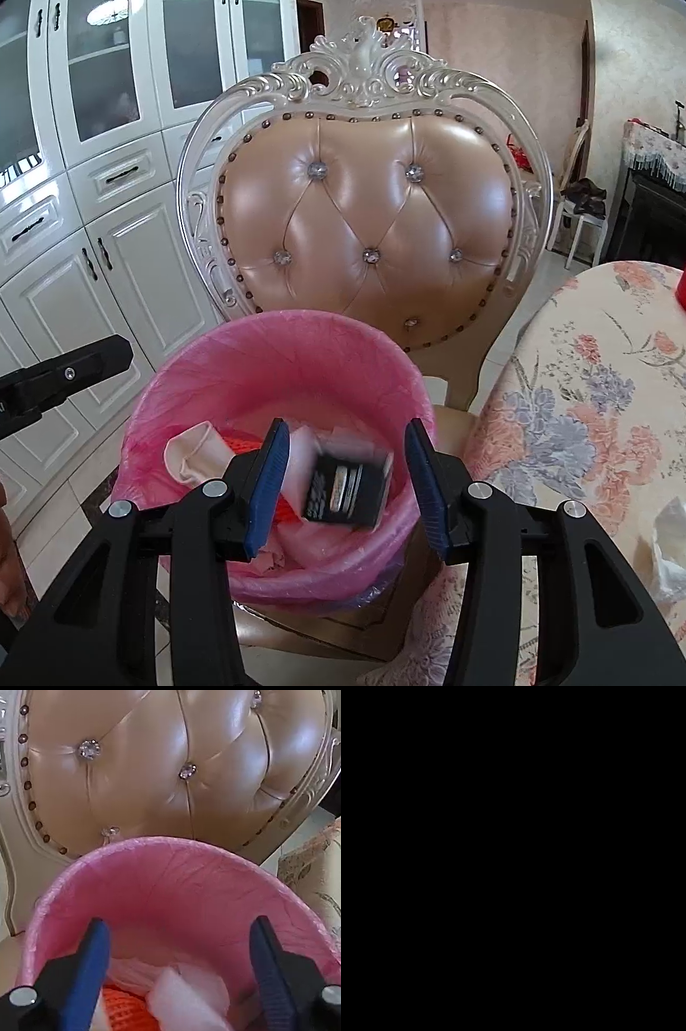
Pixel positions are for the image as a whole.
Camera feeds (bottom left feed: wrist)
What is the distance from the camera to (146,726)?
1.252 ft

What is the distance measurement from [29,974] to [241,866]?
19.2 cm

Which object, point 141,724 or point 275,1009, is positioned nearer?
point 275,1009

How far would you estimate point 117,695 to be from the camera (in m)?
0.353

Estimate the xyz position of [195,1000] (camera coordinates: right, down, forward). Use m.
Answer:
(0.020, 0.111, 0.278)

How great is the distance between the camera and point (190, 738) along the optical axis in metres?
0.406

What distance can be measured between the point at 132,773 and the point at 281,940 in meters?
0.245

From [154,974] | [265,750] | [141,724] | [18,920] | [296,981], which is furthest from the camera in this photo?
[18,920]

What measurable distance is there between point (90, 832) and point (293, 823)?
13.16 inches

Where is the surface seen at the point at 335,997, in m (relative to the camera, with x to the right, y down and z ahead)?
(0.038, 0.033, 0.076)

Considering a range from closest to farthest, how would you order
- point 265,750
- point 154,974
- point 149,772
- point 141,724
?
point 154,974 → point 141,724 → point 149,772 → point 265,750

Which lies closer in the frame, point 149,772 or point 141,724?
point 141,724

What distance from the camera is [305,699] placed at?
446 millimetres

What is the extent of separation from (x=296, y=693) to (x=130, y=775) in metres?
0.250

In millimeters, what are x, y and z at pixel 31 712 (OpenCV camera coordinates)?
(-146, -152, 340)

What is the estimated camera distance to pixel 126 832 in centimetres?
46.5

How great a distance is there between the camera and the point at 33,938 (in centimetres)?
18.7

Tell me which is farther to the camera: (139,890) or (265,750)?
(265,750)

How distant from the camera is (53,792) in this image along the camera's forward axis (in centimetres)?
40.9

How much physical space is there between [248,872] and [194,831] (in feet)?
0.707

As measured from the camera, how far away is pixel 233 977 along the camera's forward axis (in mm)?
339

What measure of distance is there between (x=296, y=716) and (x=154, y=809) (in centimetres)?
23.2

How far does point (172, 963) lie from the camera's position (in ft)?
1.129
